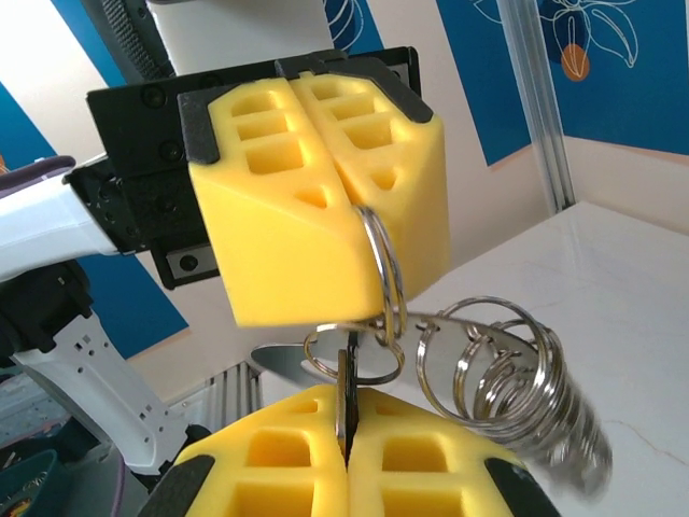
Prompt: Calculate the gripper-frame translation, excluding approach, that aligns the gripper with the key located at 345,390. Answer in a sentence.
Response: To face the key located at 345,390 head-on, the hand should translate 0.001 meters to the left and 0.014 meters up.

Prompt: How much distance separates the camera from the key located at 345,390? Answer in a sentence.
Response: Seen from the camera, the key located at 345,390 lies at a depth of 0.081 meters.

